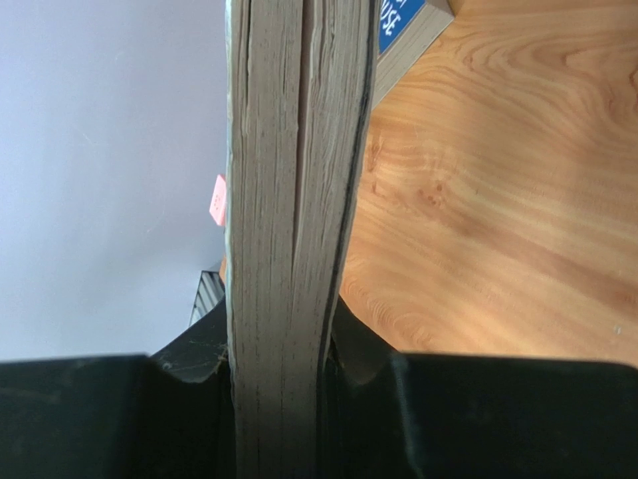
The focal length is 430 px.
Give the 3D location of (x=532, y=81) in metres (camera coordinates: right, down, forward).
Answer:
(0.129, -0.096, 0.268)

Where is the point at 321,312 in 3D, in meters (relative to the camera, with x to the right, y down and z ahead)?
(0.000, 0.013, 0.074)

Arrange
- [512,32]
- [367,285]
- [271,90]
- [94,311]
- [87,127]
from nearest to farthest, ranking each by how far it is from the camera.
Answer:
1. [271,90]
2. [512,32]
3. [367,285]
4. [87,127]
5. [94,311]

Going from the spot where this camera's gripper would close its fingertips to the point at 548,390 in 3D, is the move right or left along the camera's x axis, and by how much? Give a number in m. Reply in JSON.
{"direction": "right", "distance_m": 0.029}

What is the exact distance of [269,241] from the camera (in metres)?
0.070

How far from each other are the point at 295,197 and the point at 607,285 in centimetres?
21.2

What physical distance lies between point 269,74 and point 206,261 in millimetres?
775

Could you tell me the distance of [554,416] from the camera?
33mm

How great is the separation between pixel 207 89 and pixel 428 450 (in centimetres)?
72.4

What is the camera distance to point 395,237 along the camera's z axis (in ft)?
1.179

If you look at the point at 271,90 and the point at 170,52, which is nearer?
the point at 271,90

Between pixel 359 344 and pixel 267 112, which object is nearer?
pixel 267 112

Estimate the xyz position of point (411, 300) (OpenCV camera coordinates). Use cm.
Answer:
(7.0, 4.7, 33.4)

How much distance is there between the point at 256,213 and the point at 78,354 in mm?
859

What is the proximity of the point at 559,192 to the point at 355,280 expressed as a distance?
194mm

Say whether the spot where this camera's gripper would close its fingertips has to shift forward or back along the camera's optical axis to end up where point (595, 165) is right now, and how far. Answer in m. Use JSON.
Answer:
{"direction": "forward", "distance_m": 0.083}

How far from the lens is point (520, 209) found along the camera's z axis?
26.5 cm

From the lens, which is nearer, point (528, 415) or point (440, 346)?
point (528, 415)

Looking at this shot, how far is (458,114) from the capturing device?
31.4cm

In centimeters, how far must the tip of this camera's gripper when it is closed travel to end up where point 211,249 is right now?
68.1

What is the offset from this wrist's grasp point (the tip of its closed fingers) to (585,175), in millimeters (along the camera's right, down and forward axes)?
(152, -51, 86)

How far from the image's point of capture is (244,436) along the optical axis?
0.258ft

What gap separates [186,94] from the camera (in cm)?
67.3

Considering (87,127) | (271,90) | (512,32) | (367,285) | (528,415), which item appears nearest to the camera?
(528,415)

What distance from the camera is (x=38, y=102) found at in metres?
0.592

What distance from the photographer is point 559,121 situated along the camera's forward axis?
25.0 centimetres

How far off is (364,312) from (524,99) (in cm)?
20.7
